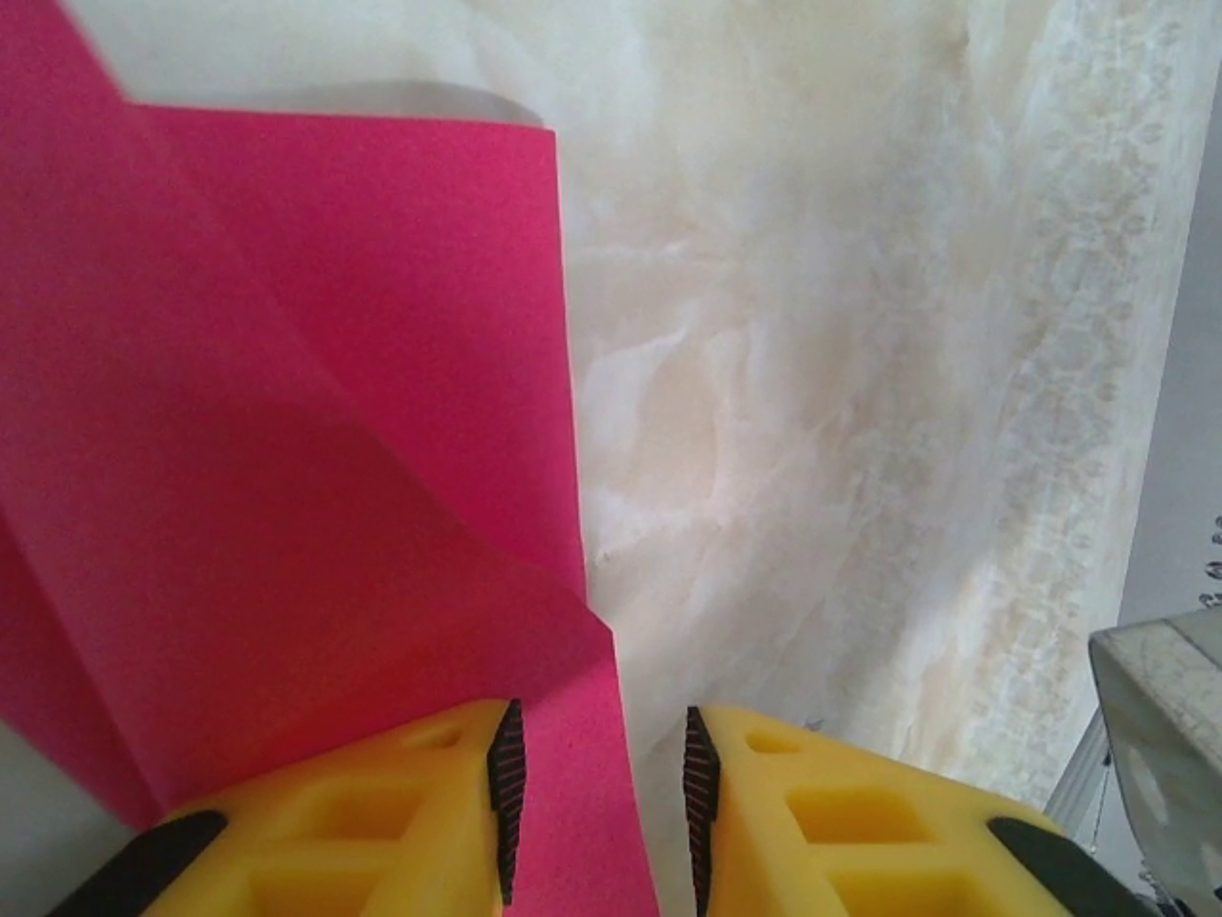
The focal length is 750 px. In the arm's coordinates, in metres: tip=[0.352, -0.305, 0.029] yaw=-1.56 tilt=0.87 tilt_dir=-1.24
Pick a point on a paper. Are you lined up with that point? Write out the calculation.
Paper: pixel (289, 480)
Where the gripper would land if lowered straight down: (554, 713)
Offset right in the image ≈ -0.033 m
Offset up in the image ≈ 0.036 m
Image right, in the arm's axes = (cos(yaw), sin(yaw)) = (cos(-1.56), sin(-1.56)) = (0.011, -1.000)
Image up, in the arm's axes = (-sin(yaw), cos(yaw)) = (1.000, 0.011)
Move = offset right × image right + offset up × image up = -0.033 × (0.011, -1.000) + 0.036 × (1.000, 0.011) = (0.036, 0.033) m
Target = tip + move = (0.352, -0.305) + (0.036, 0.033) = (0.388, -0.272) m
Distance to move = √(0.036² + 0.033²) = 0.049 m
Lined up (within 0.02 m)? 0.049 ≥ 0.02, so no
